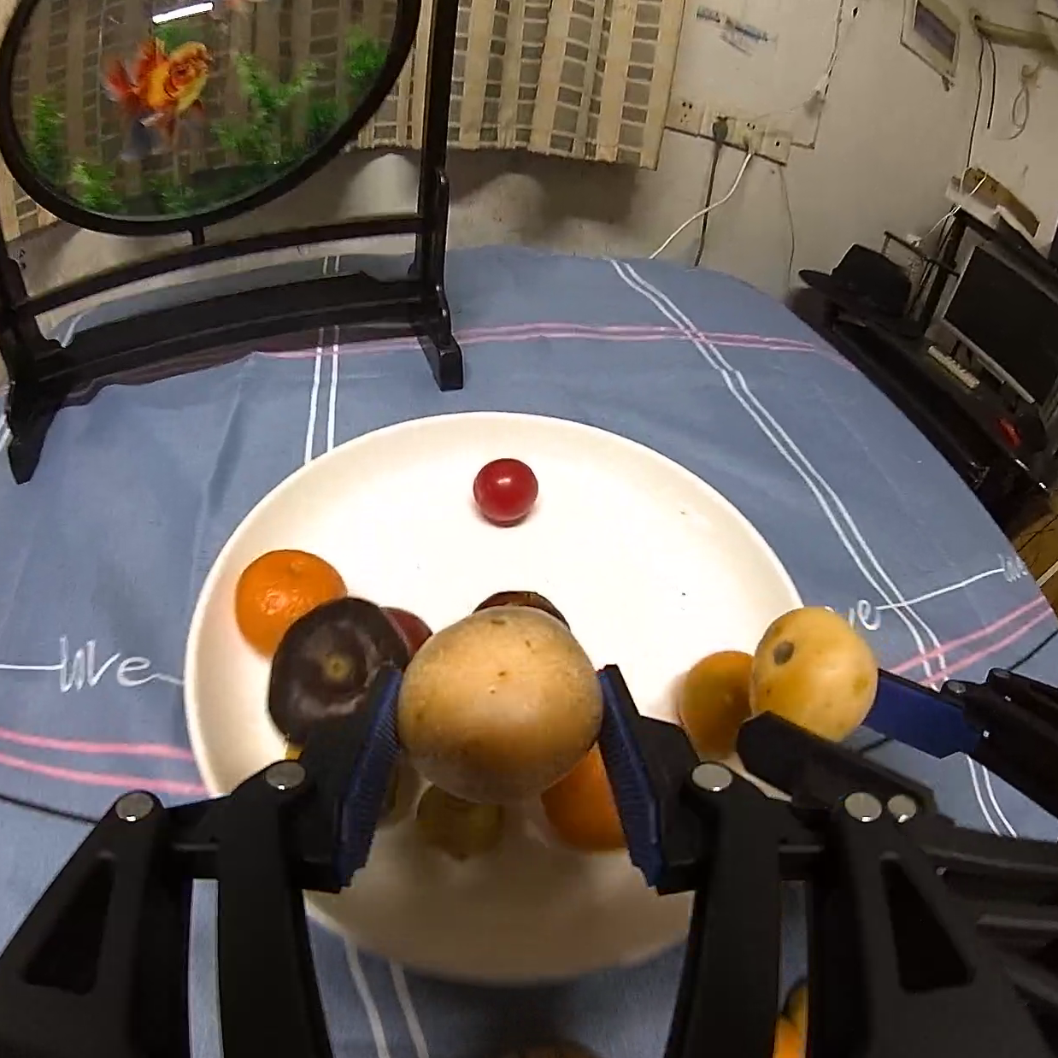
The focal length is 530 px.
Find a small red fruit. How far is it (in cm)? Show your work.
Position in the image: (505, 490)
Edge pixels: (505, 458), (505, 527)
Size in the image = 527 - 458 = 69 px
True size ≈ 3.3 cm
Depth = focal length × true size / size in the image = 530 × 3.3 / 69 = 25.3 cm
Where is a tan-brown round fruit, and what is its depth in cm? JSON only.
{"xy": [502, 706], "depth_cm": 9.6}
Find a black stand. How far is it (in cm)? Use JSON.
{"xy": [226, 316], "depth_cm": 32.6}
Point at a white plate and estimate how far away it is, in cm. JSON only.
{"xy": [634, 546], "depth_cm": 25.7}
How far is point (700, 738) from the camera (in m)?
0.18
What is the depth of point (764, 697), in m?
0.12
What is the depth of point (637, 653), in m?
0.22
